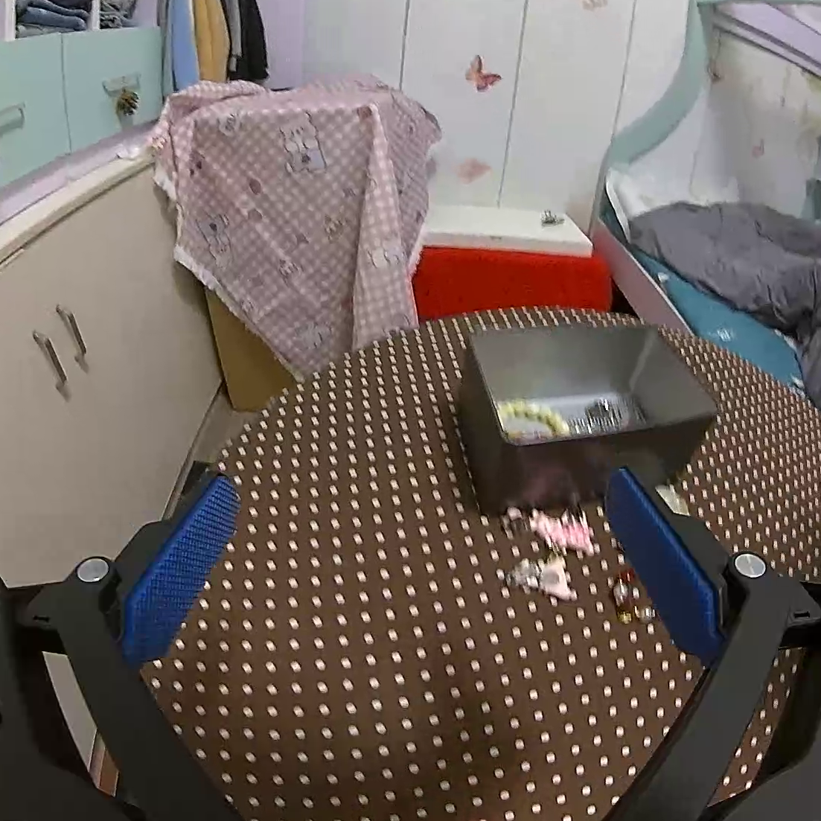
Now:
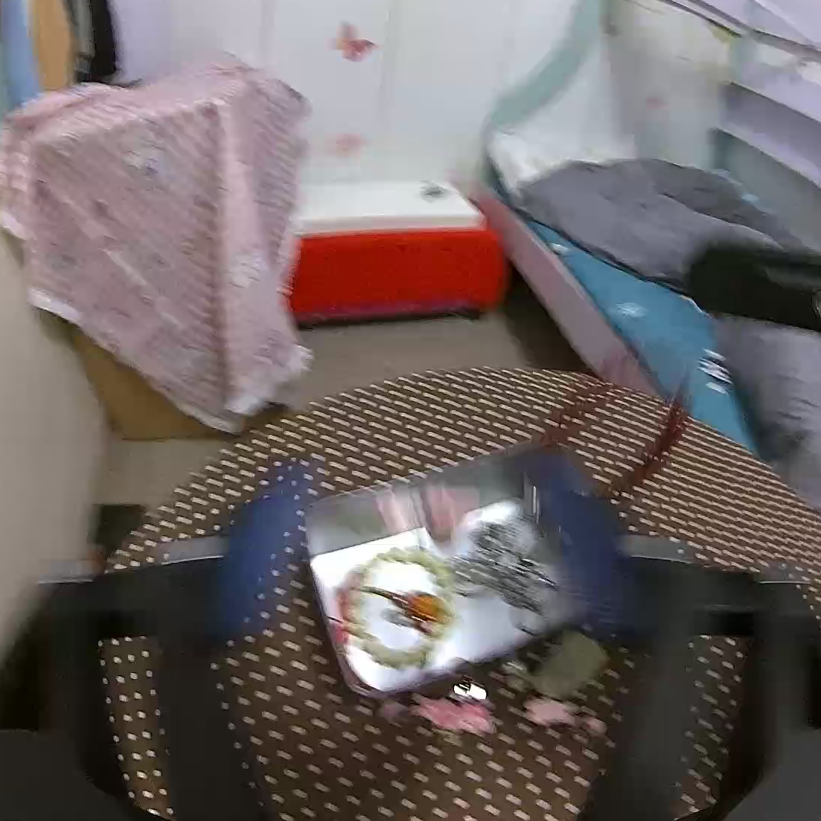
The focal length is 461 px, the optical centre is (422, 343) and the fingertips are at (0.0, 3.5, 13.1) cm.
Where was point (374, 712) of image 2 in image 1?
[493, 524]
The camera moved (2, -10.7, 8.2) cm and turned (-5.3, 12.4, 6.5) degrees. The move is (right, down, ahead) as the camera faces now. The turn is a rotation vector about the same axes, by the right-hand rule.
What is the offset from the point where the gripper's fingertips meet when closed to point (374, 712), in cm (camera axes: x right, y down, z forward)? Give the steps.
Same point in image 1: (493, 524)
Lens distortion: too large to triangulate
Depth by eye ≈ 17.2 cm
Right of the camera ≈ -2.4 cm
Down from the camera ≈ 18.2 cm
Offset = (right, down, depth) − fingertips = (-2.4, 18.2, 17.2) − (0.0, 3.5, 13.1) = (-2.4, 14.7, 4.1) cm
Between the fingers? no
